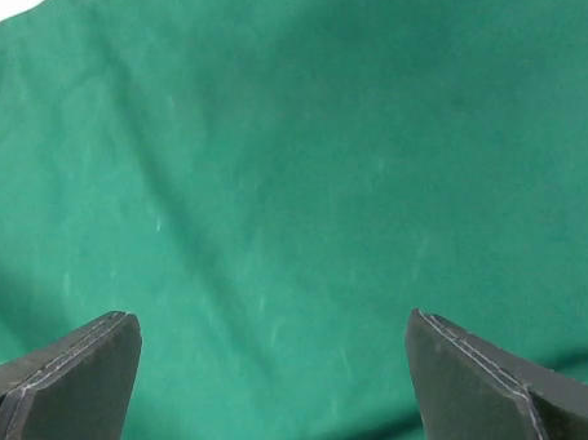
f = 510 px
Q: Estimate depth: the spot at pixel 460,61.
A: It's roughly 20.2 cm from the lens.
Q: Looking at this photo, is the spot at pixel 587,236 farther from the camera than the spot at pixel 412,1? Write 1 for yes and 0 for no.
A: 1
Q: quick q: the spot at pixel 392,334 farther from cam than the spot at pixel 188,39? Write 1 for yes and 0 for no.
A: 1
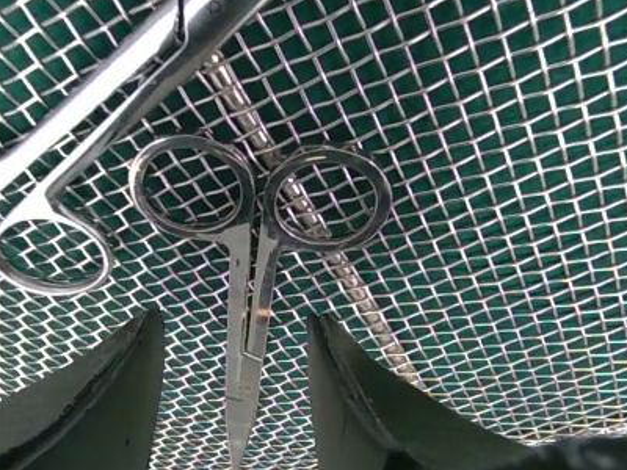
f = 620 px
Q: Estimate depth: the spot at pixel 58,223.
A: It's roughly 13.8 cm from the lens.
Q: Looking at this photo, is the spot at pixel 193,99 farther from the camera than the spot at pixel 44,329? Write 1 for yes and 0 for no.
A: 0
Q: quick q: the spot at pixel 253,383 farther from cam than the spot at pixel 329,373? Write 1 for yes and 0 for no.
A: 1
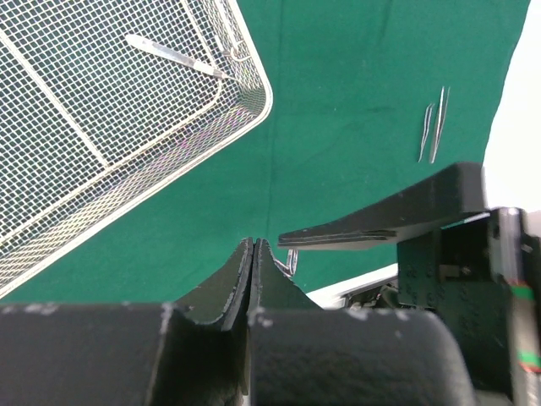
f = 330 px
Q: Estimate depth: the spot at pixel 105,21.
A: It's roughly 29.1 cm from the lens.
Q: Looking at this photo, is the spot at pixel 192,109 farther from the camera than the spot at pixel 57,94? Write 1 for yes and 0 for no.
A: 1
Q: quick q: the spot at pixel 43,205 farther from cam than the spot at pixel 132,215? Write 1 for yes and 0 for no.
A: 0
